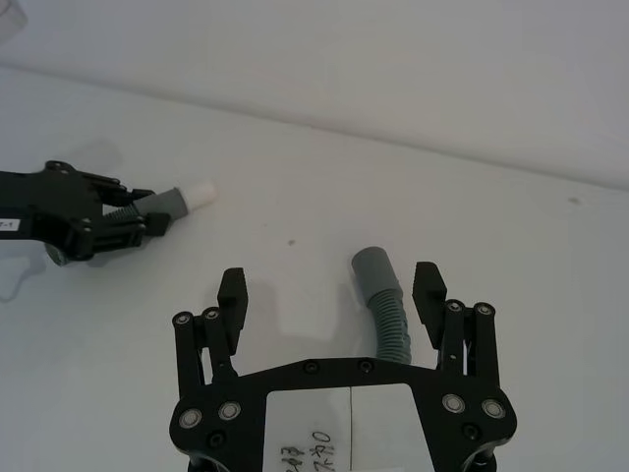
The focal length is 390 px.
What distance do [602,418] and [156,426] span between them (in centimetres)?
27.3

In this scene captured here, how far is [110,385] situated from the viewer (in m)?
0.237

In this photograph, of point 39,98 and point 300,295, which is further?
point 39,98

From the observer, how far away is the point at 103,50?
398 millimetres

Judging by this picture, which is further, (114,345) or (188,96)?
(188,96)

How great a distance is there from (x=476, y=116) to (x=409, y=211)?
0.376 feet

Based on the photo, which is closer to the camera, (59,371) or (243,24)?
(59,371)

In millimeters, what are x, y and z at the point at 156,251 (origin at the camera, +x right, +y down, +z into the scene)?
(-126, 12, 303)

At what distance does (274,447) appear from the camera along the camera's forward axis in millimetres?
95

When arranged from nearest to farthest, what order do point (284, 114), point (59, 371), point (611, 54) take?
point (59, 371) → point (611, 54) → point (284, 114)

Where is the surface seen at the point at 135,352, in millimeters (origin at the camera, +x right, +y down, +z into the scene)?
(-119, 76, 251)

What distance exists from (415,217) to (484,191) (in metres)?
0.082

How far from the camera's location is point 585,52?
300 mm

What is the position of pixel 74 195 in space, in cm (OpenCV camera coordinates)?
(-16.6, -2.8, 26.2)

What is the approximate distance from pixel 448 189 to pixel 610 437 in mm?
220

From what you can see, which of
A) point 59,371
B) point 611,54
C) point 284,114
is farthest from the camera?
point 284,114

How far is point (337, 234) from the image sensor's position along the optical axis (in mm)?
323

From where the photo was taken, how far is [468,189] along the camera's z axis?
368mm

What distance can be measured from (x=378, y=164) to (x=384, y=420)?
310 mm

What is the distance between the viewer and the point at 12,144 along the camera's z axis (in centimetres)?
37.6

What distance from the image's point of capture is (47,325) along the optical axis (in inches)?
10.20

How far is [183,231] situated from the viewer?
1.040 feet

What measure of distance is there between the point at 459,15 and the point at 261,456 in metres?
0.331
